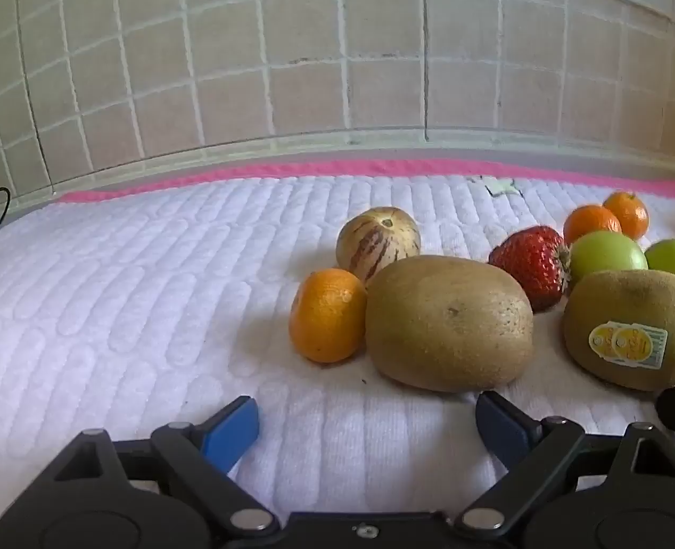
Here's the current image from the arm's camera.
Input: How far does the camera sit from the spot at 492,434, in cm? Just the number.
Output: 11.5
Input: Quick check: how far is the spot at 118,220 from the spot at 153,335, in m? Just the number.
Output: 0.130
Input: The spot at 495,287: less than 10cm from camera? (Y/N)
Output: N
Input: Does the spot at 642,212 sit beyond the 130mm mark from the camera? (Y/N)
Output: Y
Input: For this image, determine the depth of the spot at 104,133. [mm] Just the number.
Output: 372
